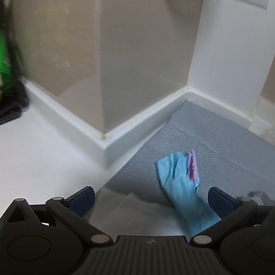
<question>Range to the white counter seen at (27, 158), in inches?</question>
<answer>I'd say 10.4 inches.</answer>
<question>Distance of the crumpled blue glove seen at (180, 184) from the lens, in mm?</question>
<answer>Maybe 200 millimeters.</answer>
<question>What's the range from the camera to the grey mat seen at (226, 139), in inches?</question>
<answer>Roughly 11.0 inches from the viewpoint.</answer>
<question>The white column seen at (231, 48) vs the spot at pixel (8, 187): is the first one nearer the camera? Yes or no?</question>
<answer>No.</answer>
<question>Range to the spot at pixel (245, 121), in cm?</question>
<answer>Looks like 29.5 centimeters.</answer>
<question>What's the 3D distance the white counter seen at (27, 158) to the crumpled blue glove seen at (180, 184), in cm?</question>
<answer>Straight line: 25.6 centimeters.</answer>
